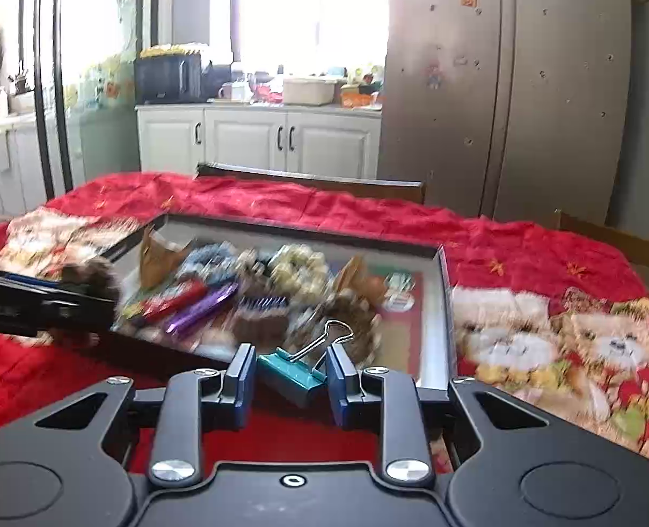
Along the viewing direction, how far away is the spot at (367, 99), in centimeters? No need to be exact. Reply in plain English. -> The z-distance from the camera to the spot at (367, 99) is 178 cm.
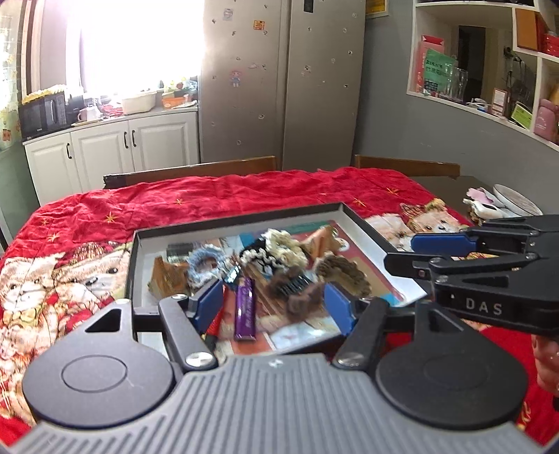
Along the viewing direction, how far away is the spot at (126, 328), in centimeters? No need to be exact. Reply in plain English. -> The z-distance from the camera to the spot at (126, 328) is 7 cm.
